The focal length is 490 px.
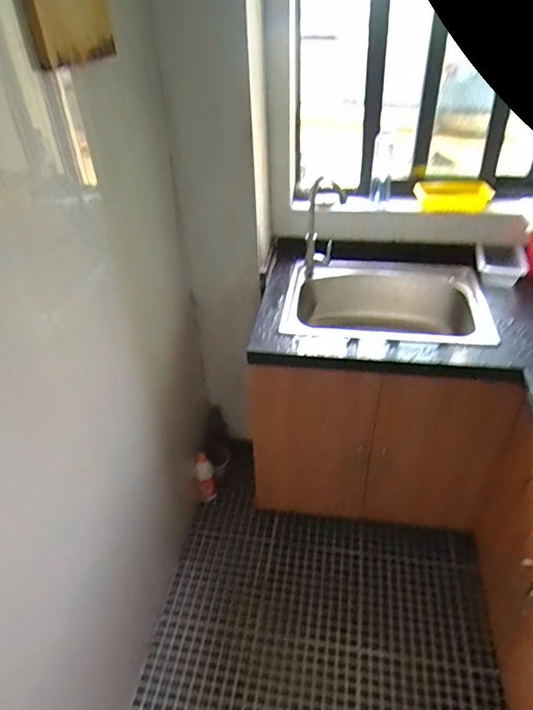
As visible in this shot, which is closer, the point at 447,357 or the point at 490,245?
the point at 447,357

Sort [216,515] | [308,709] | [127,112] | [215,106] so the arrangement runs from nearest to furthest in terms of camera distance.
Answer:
[127,112]
[215,106]
[308,709]
[216,515]

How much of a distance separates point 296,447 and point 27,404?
2.635 feet

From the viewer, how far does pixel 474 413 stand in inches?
48.36

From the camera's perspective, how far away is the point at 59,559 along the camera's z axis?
3.216 ft

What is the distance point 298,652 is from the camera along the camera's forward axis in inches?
53.25

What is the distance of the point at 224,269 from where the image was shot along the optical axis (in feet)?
4.566

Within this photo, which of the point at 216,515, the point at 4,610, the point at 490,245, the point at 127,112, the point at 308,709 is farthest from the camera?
the point at 216,515

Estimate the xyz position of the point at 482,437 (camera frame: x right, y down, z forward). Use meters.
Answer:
(0.565, 0.215, 1.270)

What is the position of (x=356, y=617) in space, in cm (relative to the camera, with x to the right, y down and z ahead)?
(25.9, 76.1, 140.3)

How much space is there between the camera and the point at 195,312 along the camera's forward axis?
1502 mm

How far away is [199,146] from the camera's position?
1174 mm

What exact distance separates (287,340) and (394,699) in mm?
961

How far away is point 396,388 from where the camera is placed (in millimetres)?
1208

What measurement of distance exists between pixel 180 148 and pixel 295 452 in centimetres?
90.1

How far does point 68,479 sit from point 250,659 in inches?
29.84

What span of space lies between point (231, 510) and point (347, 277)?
872 mm

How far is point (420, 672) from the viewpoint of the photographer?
1.297 meters

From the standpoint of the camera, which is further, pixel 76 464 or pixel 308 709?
pixel 308 709

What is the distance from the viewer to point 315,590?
4.841 feet

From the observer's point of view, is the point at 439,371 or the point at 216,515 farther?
the point at 216,515

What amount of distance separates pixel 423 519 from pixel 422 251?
2.707 feet

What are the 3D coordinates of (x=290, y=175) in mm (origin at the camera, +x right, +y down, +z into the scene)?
(73, -545, 1468)
